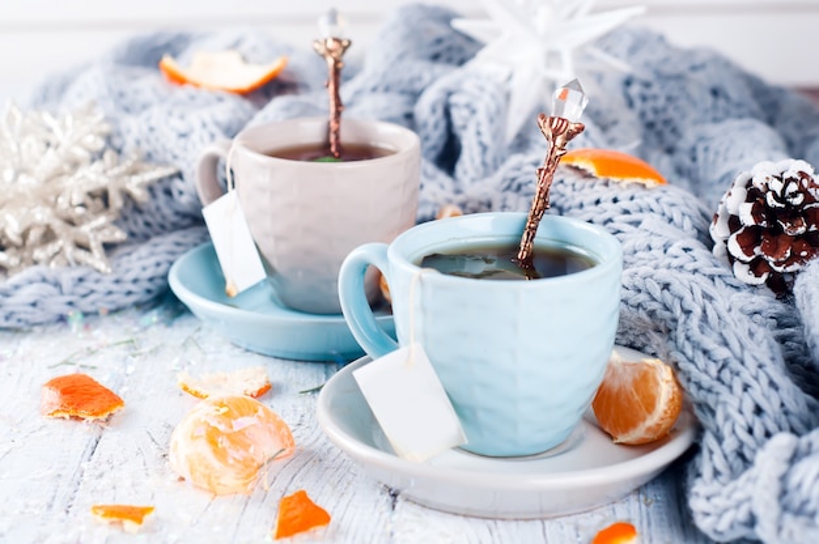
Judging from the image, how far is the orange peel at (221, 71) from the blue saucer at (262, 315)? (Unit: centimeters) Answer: Roughly 26.5 cm in a straight line.
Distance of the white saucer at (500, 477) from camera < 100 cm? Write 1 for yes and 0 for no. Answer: 1
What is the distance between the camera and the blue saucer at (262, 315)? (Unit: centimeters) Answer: 65.7 cm from the camera.
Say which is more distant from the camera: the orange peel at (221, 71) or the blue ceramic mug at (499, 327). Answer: Probably the orange peel.
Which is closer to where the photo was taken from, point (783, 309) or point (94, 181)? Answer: Point (783, 309) is the nearer one.
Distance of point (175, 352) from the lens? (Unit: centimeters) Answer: I'd say 68.7 cm.
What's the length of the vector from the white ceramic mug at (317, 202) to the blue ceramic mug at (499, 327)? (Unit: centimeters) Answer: ~15.2 cm
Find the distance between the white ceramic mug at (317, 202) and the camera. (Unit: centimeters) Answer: 66.3 cm, roughly.
